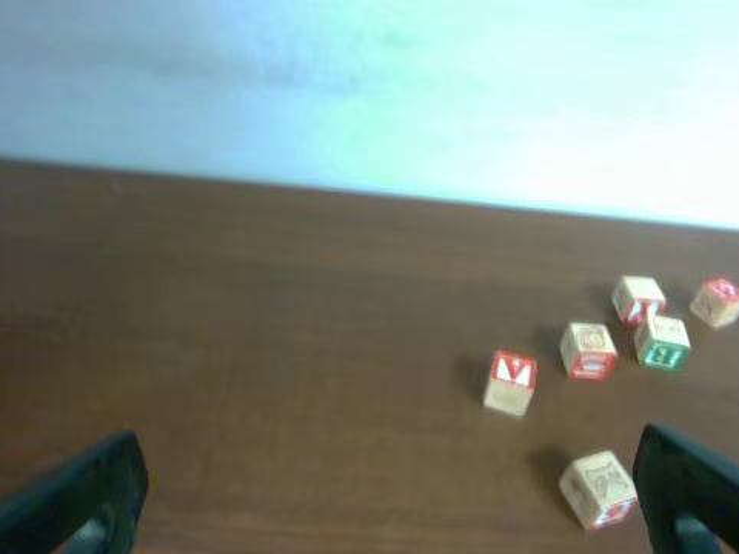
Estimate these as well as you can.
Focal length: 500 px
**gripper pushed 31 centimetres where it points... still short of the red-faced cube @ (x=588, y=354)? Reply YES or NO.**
NO

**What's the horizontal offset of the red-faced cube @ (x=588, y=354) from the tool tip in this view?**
Right by 14.9 centimetres

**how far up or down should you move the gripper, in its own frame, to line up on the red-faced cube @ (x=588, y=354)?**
Down by 14.7 centimetres

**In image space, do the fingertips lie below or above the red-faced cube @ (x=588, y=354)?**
Below

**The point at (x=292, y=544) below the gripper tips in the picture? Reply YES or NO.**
YES

